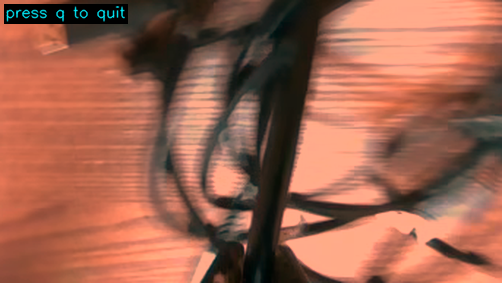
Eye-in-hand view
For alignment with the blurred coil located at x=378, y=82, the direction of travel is right.
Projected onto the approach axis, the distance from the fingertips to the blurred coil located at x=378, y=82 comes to 8 centimeters.
